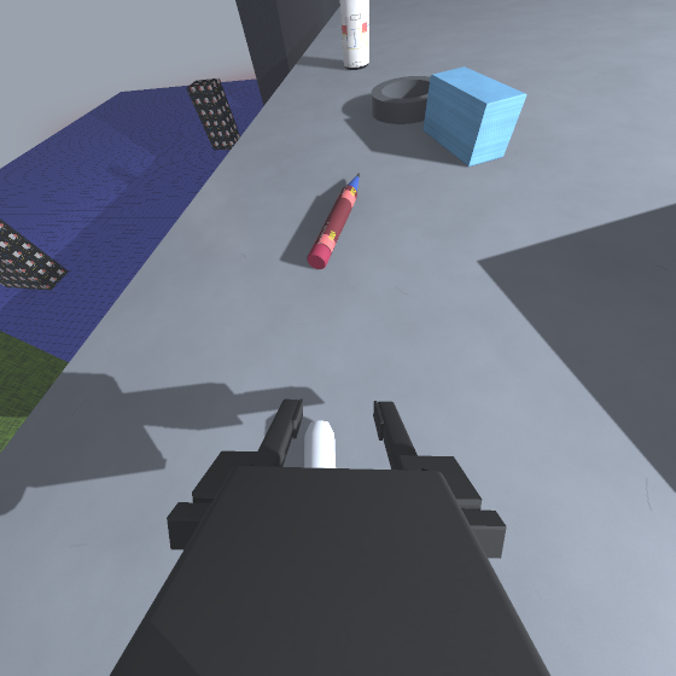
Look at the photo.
(1) Please tell me the depth of the block as seen from the camera. Reply in plain English.
Solution: 27.8 cm or so.
(2) Report the roll of tape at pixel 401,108's offset above or below the gripper's aim line in the gripper frame. Reply in plain English.
Solution: Jog 30.8 cm up.
(3) Sideways and up-down adjustment to point the claw at the marker? Reply in plain English.
Solution: Shift it 0.6 cm to the left and 11.9 cm up.
(4) How far apart are the jaw tips and the spot at pixel 665,181? Reply in plain English.
Solution: Estimated at 38.6 cm.
(5) In the end effector's frame, what's the up/down move from the current aim to the block? Reply in plain English.
Solution: Move 24.1 cm up.
(6) Which way should you move, and how far in each direction, so you point directly at the spot at pixel 15,447? Reply in plain English.
Solution: Approximately 22.1 cm to the left and 4.3 cm down.
